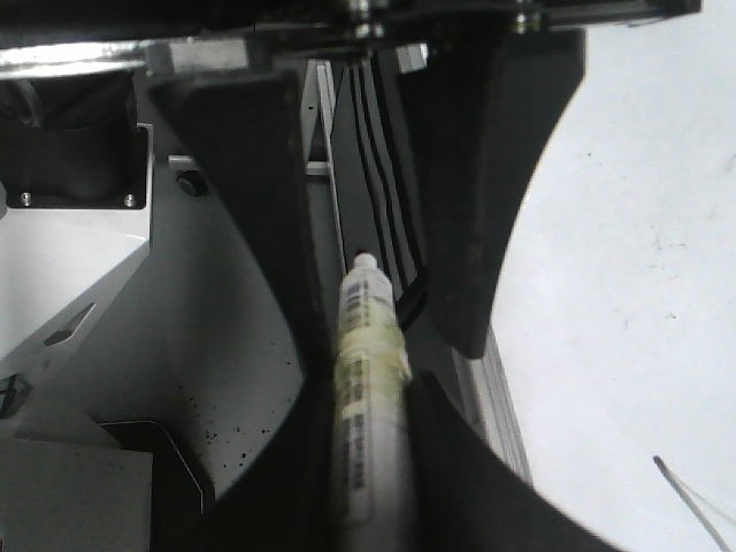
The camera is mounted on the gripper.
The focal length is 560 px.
The z-distance from the camera to the whiteboard seen at x=621, y=230 is 32.1 cm.
Measured from the camera, the closer of the spot at pixel x=496, y=240 and the spot at pixel x=660, y=511 is the spot at pixel x=496, y=240.
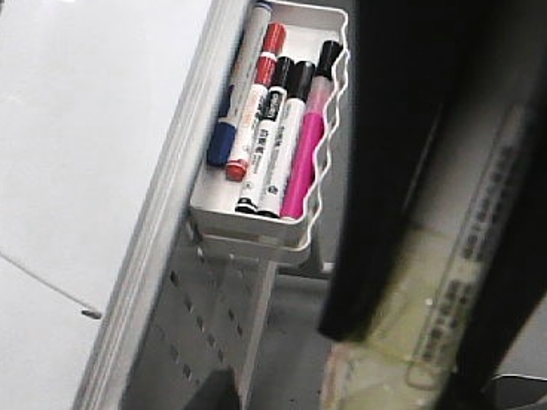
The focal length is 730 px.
The z-distance from the camera to the taped marker seen at x=483, y=186 is 8.7 cm.
Measured from the camera, the closer of the white tray seen at x=250, y=223 and the spot at pixel x=286, y=54 is the white tray seen at x=250, y=223.
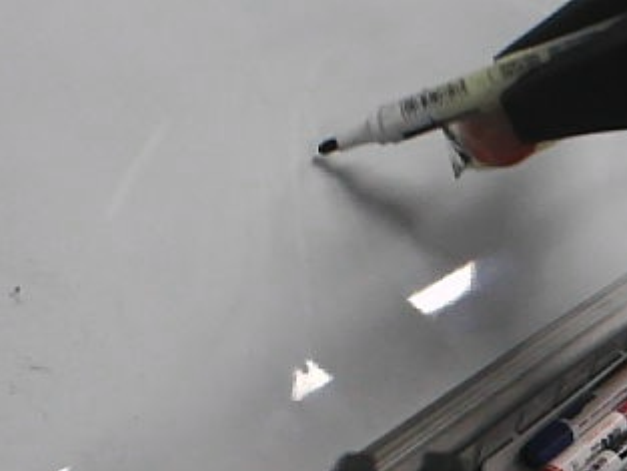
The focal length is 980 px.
The z-distance from the camera to the spot at pixel x=229, y=89 is 33.1 cm.
Measured from the camera, the closer of the spot at pixel x=489, y=17 and the spot at pixel x=67, y=447 is the spot at pixel x=67, y=447.
